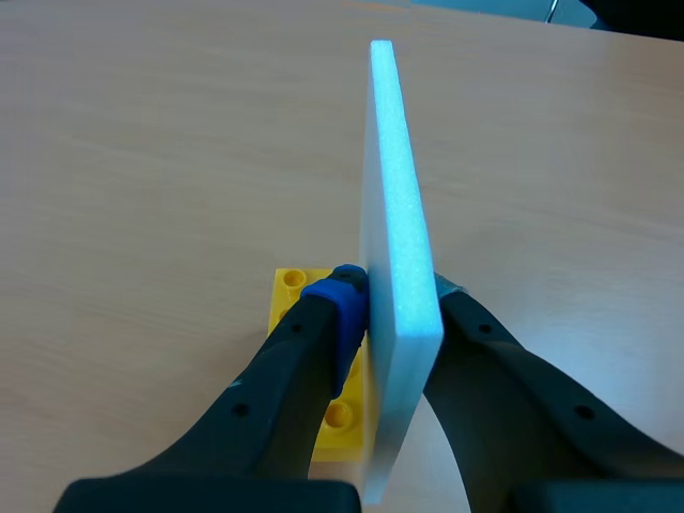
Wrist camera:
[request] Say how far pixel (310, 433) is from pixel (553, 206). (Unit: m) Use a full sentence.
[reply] Pixel (310, 433) and pixel (553, 206) sit about 0.211 m from each other.
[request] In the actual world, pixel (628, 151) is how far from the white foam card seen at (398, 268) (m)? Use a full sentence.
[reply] The straight-line distance between pixel (628, 151) and the white foam card seen at (398, 268) is 0.293 m.
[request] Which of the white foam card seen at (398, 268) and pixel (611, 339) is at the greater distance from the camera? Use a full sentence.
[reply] Ranking the white foam card seen at (398, 268) and pixel (611, 339) by depth, the farther comes out as pixel (611, 339).
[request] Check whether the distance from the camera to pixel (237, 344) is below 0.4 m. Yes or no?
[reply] yes
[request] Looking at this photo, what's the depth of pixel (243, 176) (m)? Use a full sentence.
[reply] Pixel (243, 176) lies at roughly 0.240 m from the camera.
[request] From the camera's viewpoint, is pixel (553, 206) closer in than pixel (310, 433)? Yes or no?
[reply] no
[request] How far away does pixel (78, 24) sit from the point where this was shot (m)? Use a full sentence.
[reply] In camera coordinates, pixel (78, 24) has a depth of 0.340 m.
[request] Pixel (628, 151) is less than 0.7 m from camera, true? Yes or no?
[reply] yes
